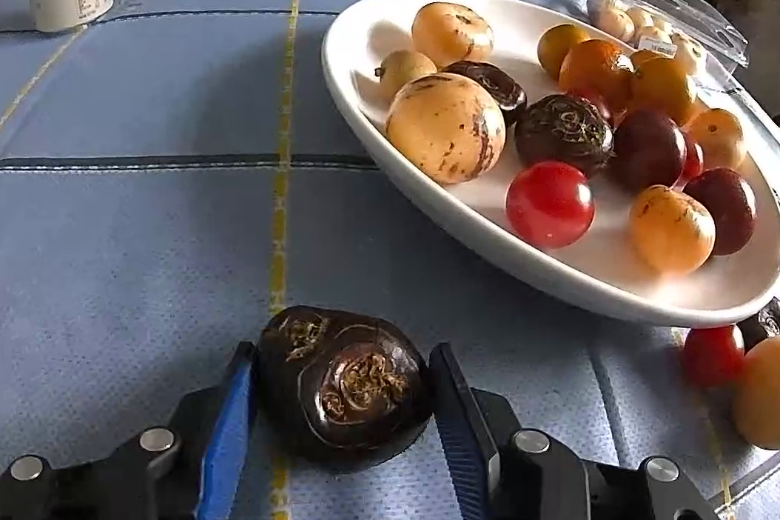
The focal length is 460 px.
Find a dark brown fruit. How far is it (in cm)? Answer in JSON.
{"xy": [345, 398], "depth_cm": 10.1}
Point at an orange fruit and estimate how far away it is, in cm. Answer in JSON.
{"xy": [596, 67], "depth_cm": 19.9}
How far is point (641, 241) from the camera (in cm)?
14.9
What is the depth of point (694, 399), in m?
0.13
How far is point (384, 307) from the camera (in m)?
0.14
